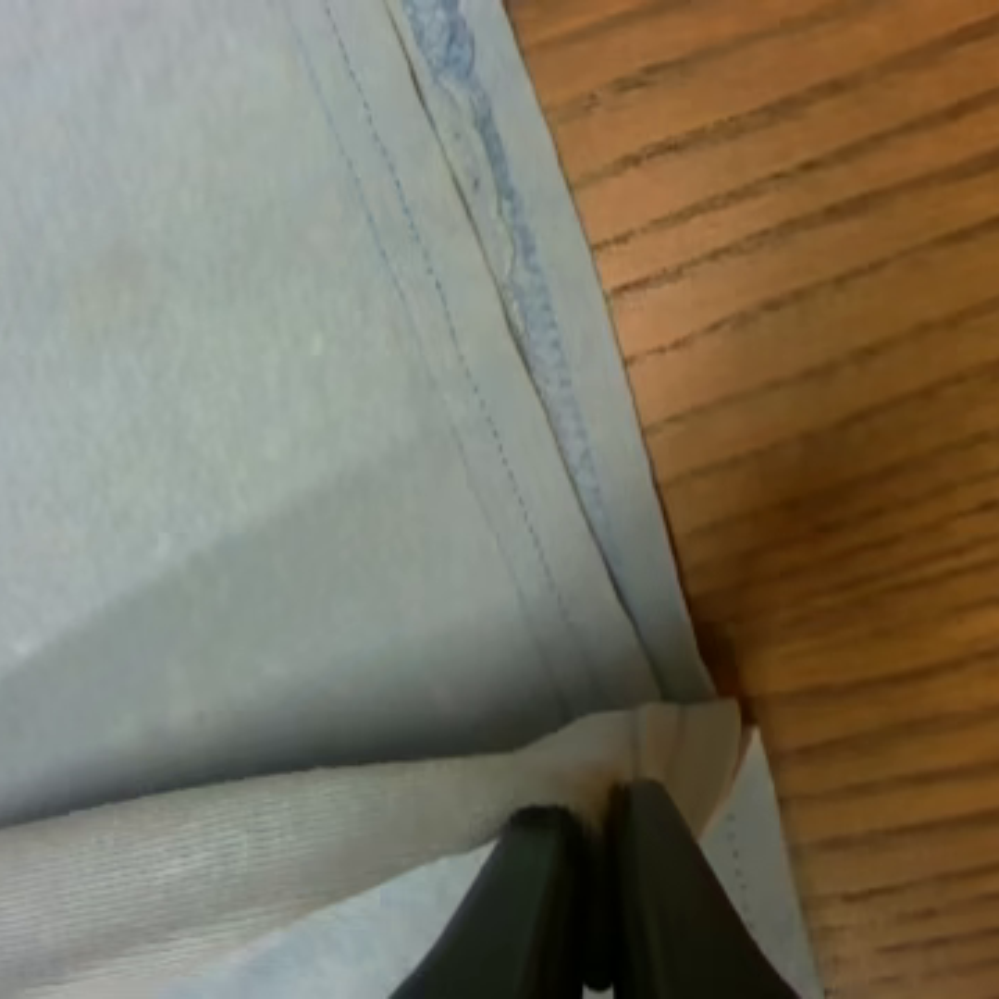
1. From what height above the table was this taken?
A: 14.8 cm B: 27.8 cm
A: 14.8 cm
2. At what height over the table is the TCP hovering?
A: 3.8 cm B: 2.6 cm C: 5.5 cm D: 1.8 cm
C: 5.5 cm
